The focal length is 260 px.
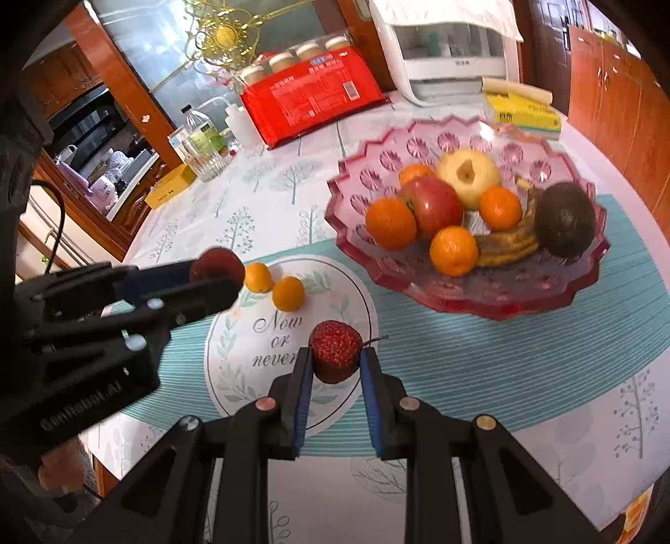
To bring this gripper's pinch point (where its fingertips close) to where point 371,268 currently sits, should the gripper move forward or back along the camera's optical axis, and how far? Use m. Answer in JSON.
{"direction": "forward", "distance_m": 0.045}

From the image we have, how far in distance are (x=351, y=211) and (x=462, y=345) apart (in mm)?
153

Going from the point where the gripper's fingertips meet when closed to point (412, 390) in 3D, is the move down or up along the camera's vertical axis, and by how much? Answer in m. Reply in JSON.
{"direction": "down", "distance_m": 0.045}

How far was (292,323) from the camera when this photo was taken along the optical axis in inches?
10.02

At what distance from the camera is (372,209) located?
19.7 cm

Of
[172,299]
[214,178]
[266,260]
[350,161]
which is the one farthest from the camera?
[214,178]

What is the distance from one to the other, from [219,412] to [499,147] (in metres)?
0.443

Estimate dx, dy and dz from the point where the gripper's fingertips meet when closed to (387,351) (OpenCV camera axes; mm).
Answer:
(42, 17, 80)

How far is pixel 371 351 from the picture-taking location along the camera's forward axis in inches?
4.49

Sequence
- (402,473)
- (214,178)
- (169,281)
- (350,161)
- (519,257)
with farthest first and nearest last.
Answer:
(214,178), (350,161), (519,257), (402,473), (169,281)

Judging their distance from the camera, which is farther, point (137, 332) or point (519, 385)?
point (519, 385)

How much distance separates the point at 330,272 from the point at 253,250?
0.127m

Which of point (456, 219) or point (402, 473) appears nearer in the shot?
point (402, 473)

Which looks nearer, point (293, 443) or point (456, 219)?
point (293, 443)

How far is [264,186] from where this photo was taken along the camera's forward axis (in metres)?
0.419

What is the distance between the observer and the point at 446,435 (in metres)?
0.061

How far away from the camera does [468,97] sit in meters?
0.378

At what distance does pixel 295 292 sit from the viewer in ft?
0.805

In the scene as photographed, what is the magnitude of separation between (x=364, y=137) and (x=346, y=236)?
0.320 metres

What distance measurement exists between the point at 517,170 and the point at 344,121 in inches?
15.21

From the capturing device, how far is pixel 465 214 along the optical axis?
24.6 cm

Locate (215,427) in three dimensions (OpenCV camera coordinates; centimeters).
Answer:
(-4.0, 4.7, 6.9)

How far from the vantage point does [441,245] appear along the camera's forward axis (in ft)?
0.601

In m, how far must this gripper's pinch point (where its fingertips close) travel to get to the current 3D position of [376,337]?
0.096

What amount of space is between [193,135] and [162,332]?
0.693m

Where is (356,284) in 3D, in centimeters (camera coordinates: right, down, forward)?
(2.1, -0.3, 25.3)

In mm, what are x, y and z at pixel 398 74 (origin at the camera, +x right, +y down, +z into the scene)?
(129, -439, 377)
